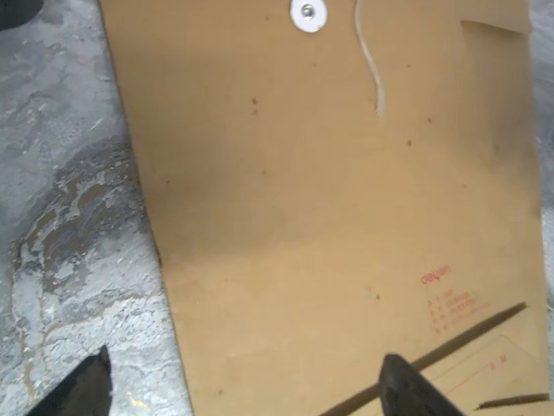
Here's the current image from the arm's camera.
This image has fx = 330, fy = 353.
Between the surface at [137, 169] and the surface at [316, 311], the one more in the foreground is the surface at [137, 169].
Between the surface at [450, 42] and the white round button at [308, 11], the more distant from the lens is the surface at [450, 42].
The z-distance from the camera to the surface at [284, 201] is 20 cm.
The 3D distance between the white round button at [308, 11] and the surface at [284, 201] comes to 12 cm.
